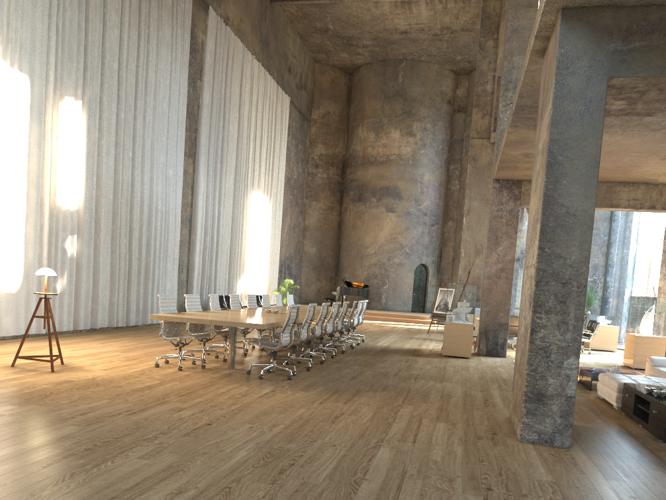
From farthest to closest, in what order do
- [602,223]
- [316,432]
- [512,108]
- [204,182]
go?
[602,223]
[204,182]
[512,108]
[316,432]

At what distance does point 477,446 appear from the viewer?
4.92 m

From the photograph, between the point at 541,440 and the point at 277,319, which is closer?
the point at 541,440

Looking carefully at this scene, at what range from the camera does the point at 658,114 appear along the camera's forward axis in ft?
20.1

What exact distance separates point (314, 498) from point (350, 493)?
0.84 feet

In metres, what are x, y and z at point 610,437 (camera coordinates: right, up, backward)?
(2.76, -1.85, -5.59)

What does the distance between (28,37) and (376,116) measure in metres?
18.9

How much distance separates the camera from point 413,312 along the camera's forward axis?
27.0m

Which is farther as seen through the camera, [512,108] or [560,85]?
[512,108]

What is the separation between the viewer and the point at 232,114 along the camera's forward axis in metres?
18.7

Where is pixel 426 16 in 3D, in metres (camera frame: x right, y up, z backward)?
(3.50, 8.62, -23.10)

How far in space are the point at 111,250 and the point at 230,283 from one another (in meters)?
6.56

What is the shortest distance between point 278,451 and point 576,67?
414cm

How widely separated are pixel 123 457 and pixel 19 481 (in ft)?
2.37

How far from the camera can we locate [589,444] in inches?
207

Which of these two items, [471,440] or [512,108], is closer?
[471,440]

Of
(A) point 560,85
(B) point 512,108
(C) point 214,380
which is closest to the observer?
(A) point 560,85

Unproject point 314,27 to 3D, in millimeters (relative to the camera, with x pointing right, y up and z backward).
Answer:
(-728, 8815, -24781)

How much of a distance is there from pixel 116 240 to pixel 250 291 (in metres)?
8.45

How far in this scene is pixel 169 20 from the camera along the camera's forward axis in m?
14.8

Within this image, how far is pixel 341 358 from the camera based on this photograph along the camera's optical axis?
1045cm

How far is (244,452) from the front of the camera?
168 inches

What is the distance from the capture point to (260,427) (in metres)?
5.05
